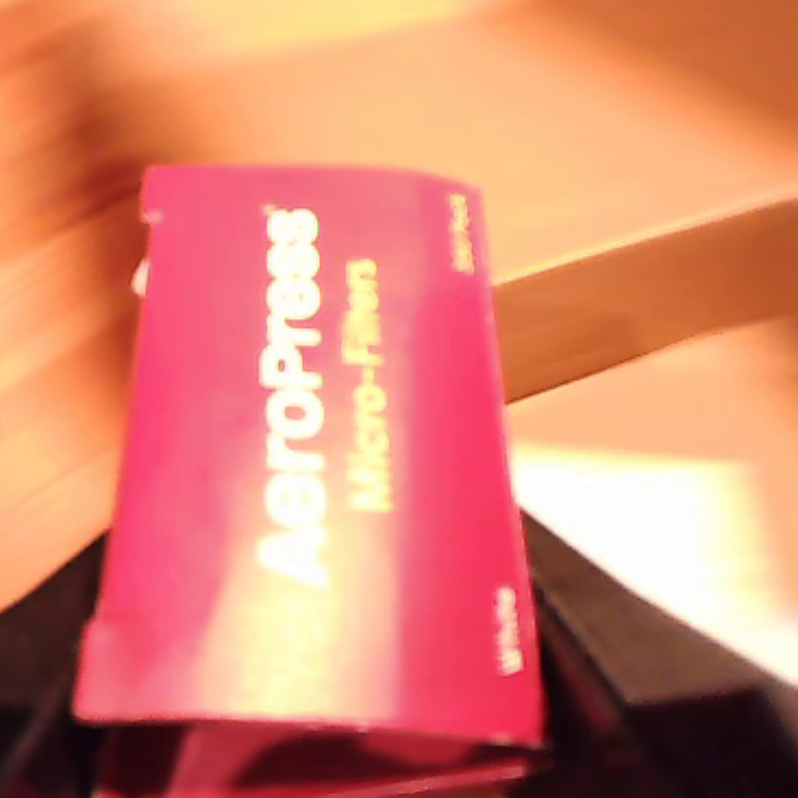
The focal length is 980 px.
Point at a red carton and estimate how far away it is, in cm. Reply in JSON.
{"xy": [312, 625], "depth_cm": 7.9}
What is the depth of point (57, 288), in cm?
33.9
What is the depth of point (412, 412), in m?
0.093
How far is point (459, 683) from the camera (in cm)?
7.7
